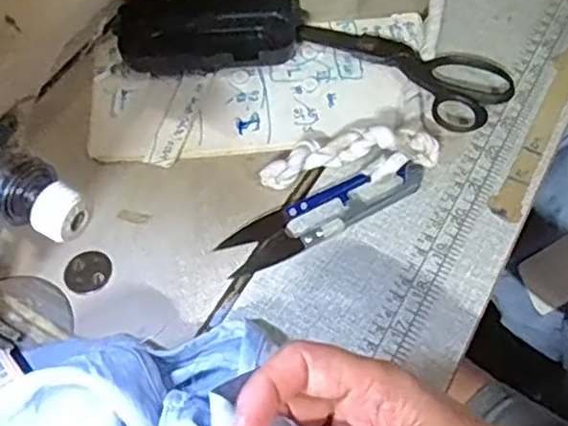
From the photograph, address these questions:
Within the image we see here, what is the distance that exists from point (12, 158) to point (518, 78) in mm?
312

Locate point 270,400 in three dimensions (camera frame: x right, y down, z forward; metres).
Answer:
(-0.005, 0.068, 0.243)

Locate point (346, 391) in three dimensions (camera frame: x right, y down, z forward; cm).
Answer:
(2.4, 6.7, 25.3)

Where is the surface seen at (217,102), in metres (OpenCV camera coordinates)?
(-0.041, -0.068, 0.408)

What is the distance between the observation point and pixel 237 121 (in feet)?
1.316

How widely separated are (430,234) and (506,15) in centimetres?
18.3

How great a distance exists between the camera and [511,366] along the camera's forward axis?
2.077 feet

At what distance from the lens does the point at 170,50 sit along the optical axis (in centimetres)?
42.5

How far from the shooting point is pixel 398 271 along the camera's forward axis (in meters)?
0.350

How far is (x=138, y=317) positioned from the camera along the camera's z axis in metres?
0.341

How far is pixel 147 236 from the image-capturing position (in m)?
0.365

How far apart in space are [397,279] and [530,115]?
0.141 m

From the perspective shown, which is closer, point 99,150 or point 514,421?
point 99,150

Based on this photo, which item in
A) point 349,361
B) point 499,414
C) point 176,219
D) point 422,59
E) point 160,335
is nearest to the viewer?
point 349,361

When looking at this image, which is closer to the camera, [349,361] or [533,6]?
[349,361]

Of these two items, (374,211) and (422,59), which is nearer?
(374,211)

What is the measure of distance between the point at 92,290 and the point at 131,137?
0.313ft

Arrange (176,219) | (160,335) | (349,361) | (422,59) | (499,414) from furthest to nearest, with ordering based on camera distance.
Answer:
(499,414) → (422,59) → (176,219) → (160,335) → (349,361)

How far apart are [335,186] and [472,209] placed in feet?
0.254

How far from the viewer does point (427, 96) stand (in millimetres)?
399

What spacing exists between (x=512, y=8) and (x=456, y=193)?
0.161 m

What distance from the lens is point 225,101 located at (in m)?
0.409

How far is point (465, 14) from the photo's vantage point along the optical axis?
44.4cm
